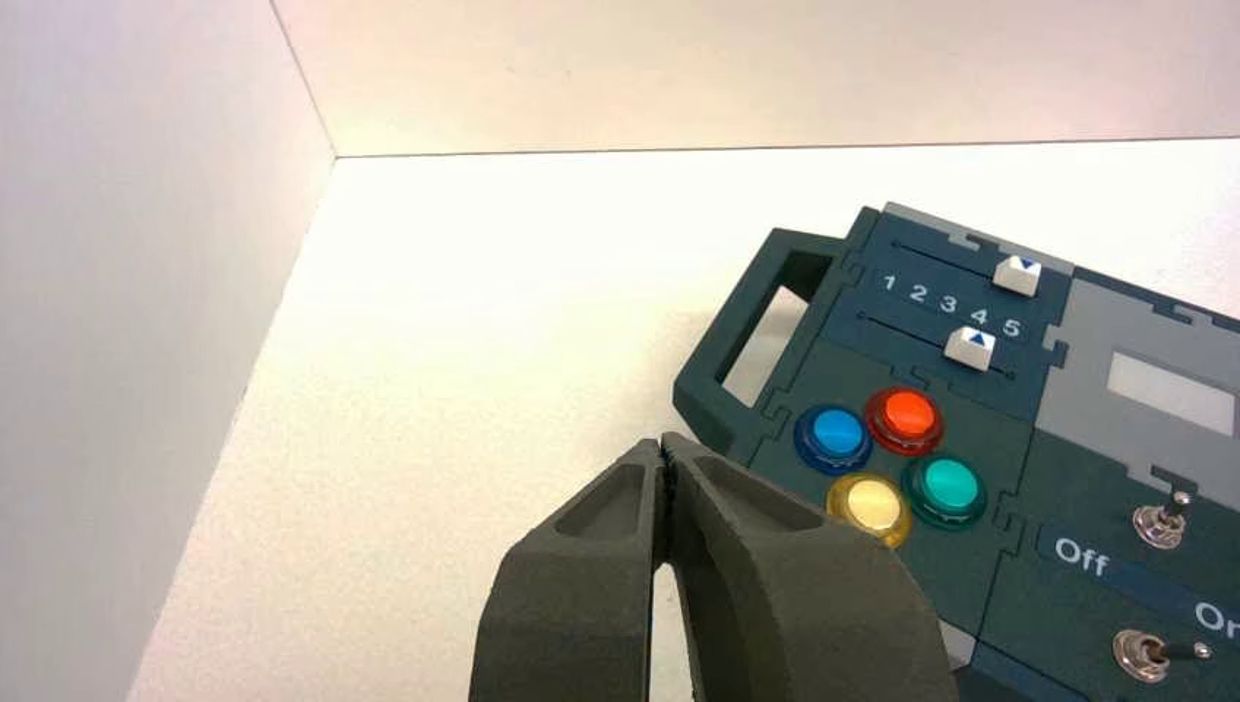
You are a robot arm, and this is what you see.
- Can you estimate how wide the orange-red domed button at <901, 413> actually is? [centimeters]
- 3.2 cm.
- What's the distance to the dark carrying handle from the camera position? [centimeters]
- 34.2 cm.
